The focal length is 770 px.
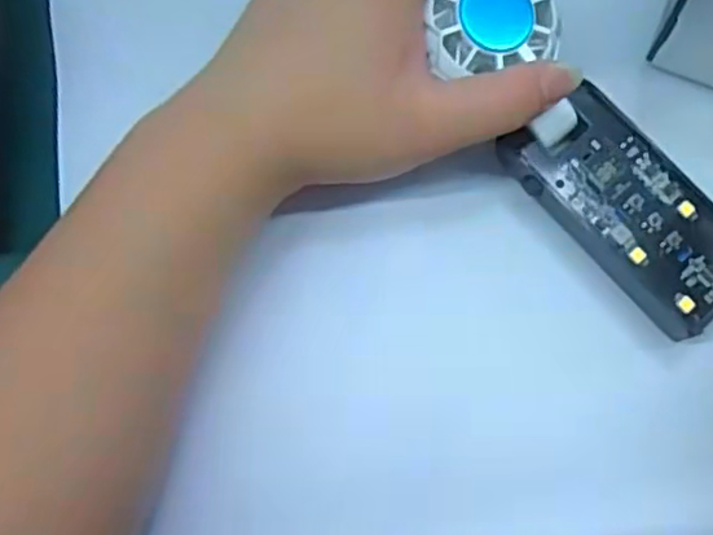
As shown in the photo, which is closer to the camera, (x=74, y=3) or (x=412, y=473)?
(x=412, y=473)

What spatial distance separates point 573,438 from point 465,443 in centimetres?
4.6

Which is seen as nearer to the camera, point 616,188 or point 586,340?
point 616,188

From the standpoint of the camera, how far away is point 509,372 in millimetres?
321

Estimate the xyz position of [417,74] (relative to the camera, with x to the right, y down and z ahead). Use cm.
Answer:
(2.2, -6.9, 27.3)

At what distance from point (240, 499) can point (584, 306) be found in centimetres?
15.8

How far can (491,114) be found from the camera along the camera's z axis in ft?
0.892

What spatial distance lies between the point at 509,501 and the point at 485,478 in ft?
0.044

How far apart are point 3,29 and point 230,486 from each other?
8.18 inches

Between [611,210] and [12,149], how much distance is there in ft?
0.789

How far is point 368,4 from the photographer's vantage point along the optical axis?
27.4cm

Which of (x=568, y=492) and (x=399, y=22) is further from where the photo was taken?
(x=568, y=492)

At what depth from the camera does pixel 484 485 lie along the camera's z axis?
31.6 cm

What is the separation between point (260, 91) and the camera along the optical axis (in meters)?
0.284

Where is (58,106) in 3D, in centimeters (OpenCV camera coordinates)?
(-12.5, -6.9, 35.0)

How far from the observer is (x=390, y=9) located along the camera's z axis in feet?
0.892

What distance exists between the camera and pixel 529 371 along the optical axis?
319 mm

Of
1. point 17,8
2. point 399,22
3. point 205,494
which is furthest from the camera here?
point 17,8

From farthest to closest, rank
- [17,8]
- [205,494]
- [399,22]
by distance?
[17,8] > [205,494] > [399,22]

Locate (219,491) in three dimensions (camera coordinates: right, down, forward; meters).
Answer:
(-0.051, 0.085, 0.303)

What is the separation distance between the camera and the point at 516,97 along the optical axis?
0.271 m

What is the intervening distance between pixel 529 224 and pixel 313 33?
11.5 centimetres

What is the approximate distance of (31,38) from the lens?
348 millimetres
